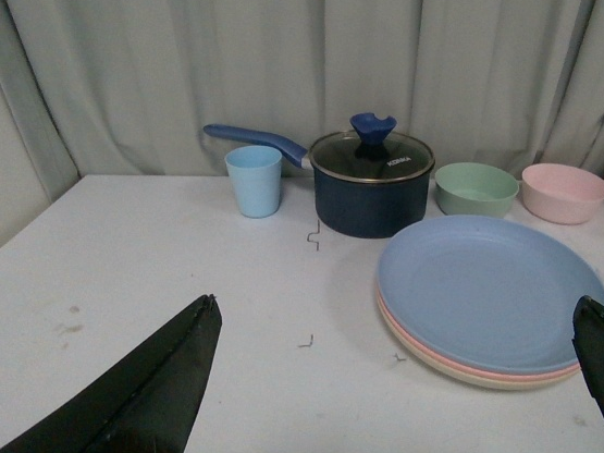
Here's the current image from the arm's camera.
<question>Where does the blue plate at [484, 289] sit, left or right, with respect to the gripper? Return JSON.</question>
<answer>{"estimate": "right"}</answer>
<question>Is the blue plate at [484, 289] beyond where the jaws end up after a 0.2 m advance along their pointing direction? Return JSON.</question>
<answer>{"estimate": true}</answer>
